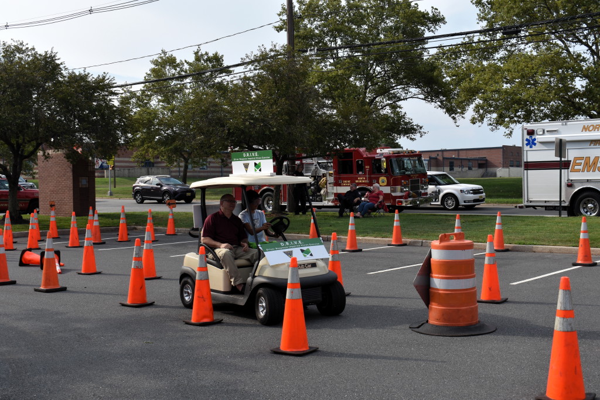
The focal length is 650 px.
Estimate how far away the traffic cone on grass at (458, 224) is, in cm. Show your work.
Edge pixels: (458, 213), (458, 232)
Real span ≈ 38.4 cm
Apparent span = 232 - 213 = 19 px
Depth = focal length × real span / apparent span = 650 × 38.4 / 19 = 1313.7 cm
